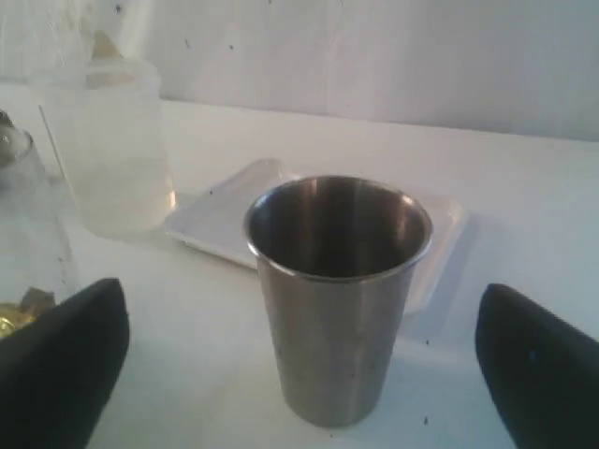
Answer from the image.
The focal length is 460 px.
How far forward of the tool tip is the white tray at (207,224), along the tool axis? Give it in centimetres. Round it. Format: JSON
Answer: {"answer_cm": 31}
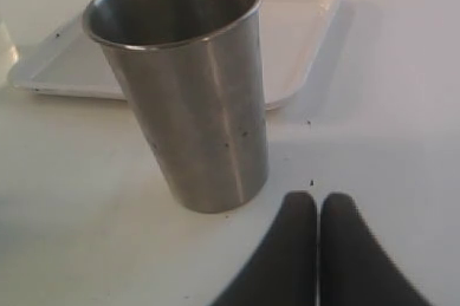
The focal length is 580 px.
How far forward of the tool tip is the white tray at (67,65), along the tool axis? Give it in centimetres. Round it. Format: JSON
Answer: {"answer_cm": 38}
